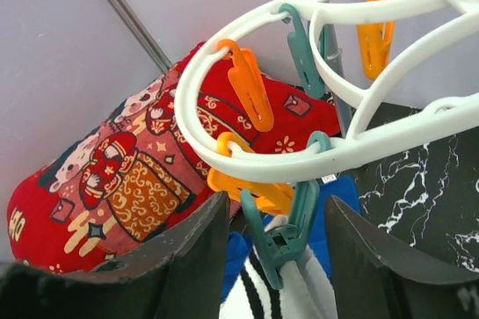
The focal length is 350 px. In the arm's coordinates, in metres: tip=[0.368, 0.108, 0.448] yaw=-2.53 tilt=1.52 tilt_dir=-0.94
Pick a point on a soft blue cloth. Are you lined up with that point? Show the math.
Soft blue cloth: at (240, 244)
Going straight down, the gripper lands at: (273, 201)
Error right in the image: about -0.175 m
Error up in the image: about 0.152 m (measured in the arm's xy plane; from this camera angle, the point appears below the landing spot)
Image right, in the arm's axes = (cos(yaw), sin(yaw)) = (cos(-2.53), sin(-2.53)) = (-0.819, -0.574)
Image up, in the arm's axes = (-sin(yaw), cos(yaw)) = (0.574, -0.819)
Move = error right * image right + error up * image up = -0.175 * (-0.819, -0.574) + 0.152 * (0.574, -0.819) = (0.231, -0.024) m
New position = tip + move = (0.368, 0.108) + (0.231, -0.024) = (0.599, 0.084) m
Length of the move = sqrt(0.231^2 + (-0.024)^2) = 0.232 m
Lined up (within 0.02 m)? 0.232 >= 0.02, so no
